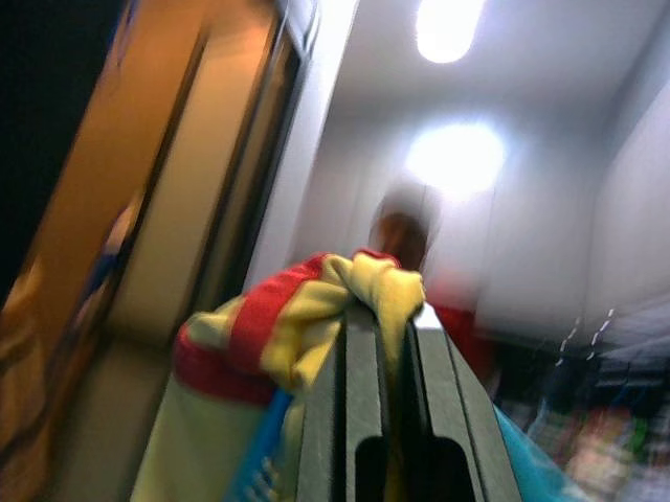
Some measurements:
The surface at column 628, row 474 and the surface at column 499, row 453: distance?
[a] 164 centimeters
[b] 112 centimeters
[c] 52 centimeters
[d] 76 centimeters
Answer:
b
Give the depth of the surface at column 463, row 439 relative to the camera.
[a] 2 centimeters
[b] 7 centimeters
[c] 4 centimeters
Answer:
b
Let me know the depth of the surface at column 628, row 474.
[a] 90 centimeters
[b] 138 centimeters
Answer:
a
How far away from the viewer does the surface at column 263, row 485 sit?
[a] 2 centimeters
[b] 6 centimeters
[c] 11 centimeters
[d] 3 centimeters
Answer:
c
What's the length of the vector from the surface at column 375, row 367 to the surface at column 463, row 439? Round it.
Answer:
2 centimeters
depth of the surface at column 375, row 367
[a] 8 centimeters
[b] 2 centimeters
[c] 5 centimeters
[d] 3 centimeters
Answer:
a
